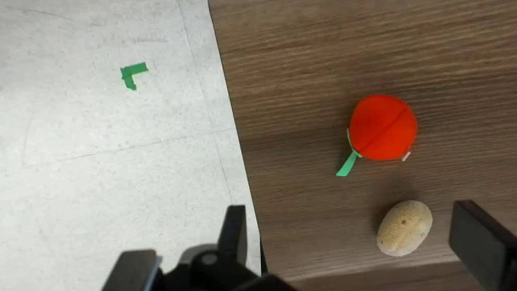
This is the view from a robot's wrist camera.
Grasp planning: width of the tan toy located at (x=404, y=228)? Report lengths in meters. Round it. 0.04 m
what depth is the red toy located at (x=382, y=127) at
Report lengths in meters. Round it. 0.32 m
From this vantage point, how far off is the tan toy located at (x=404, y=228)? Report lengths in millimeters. 346 mm
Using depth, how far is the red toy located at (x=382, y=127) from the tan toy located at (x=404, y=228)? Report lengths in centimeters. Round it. 10 cm
